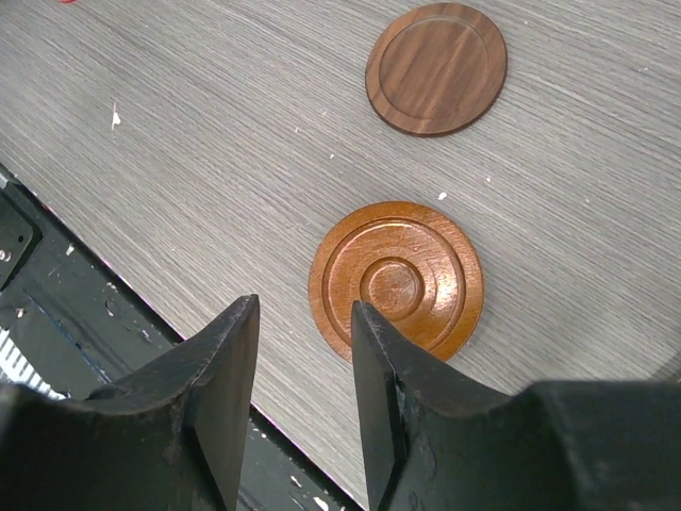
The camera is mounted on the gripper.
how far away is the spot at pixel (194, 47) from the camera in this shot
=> approximately 36.3 centimetres
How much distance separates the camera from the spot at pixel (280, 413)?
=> approximately 31.3 centimetres
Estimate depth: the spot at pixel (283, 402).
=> approximately 31.3 centimetres
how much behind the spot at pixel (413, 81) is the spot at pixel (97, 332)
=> approximately 5.3 centimetres
